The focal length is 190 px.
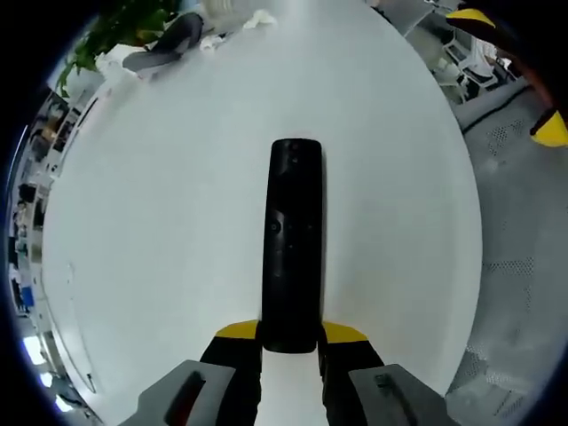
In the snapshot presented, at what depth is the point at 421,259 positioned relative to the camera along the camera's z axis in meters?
0.122

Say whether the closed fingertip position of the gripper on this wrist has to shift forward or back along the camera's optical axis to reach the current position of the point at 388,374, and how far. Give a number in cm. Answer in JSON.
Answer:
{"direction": "back", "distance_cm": 7.9}

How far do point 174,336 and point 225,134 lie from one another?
0.189 m

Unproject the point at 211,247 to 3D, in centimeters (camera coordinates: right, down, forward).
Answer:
(-6.2, 1.4, 13.2)

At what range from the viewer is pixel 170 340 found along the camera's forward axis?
122 millimetres

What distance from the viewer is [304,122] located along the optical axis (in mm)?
142

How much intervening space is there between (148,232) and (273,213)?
12.6 cm

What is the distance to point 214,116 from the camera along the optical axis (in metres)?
0.149

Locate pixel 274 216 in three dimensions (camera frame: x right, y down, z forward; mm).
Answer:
(-12, -7, 113)

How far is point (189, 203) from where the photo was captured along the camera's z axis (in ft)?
0.451

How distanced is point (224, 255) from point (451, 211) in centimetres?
19.7

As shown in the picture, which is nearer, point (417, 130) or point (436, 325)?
point (436, 325)

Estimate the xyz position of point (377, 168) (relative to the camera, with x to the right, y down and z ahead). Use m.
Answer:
(0.067, -0.048, 0.134)

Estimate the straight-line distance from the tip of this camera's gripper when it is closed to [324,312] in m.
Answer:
0.025

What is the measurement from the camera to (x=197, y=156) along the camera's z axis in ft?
0.471

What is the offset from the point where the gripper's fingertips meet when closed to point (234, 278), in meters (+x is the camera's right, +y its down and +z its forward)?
(-0.040, -0.015, 0.003)

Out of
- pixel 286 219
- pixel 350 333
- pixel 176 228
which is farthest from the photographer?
pixel 176 228

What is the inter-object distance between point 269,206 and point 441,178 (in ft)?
0.513

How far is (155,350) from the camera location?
120 mm

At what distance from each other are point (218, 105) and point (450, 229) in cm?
25.3

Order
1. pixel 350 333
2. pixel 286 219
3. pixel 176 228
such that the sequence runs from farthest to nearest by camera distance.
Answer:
pixel 176 228
pixel 286 219
pixel 350 333

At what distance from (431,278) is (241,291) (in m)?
0.150

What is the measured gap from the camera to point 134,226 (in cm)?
13.8

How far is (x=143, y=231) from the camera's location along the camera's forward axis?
137 mm

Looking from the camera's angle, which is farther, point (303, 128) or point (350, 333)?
point (303, 128)

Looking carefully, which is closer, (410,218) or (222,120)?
(410,218)

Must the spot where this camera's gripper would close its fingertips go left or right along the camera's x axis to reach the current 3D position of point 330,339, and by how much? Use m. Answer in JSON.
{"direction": "right", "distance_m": 0.020}
